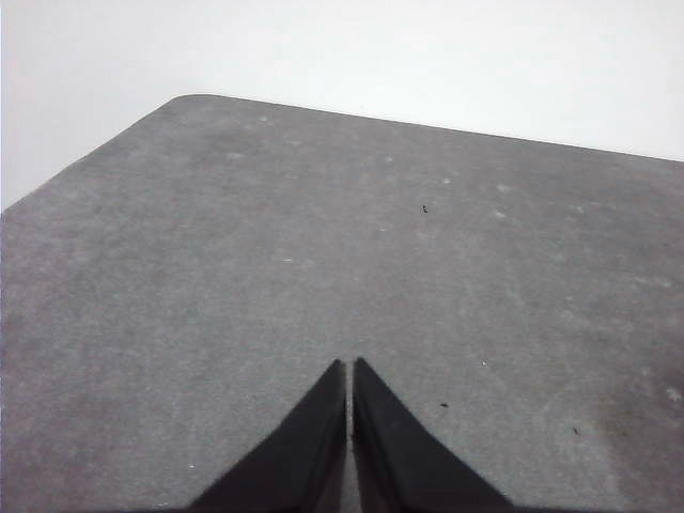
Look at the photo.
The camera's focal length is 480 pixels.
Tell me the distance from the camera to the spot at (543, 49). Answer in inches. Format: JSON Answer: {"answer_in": 26.4}
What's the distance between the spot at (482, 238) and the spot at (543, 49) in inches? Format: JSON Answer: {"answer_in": 14.8}
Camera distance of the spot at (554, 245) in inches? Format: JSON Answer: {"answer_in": 18.0}
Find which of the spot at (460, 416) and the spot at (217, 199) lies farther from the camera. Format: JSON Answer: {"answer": "spot at (217, 199)"}
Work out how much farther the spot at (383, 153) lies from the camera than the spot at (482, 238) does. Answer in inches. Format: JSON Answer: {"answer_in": 6.4}
